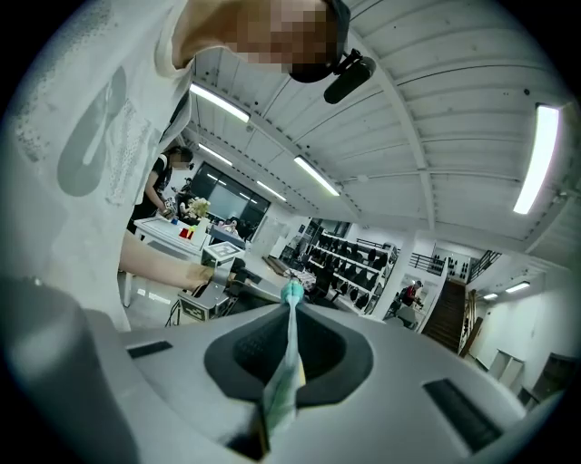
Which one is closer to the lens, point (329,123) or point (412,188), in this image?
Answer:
point (329,123)
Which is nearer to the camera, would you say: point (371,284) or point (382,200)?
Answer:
point (371,284)
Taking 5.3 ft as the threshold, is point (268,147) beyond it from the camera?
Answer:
yes
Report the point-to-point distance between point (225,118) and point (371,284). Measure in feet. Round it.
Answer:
15
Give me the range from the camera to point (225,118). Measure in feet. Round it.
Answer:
7
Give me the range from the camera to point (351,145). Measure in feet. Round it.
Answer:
6
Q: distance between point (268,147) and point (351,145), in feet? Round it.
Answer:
6
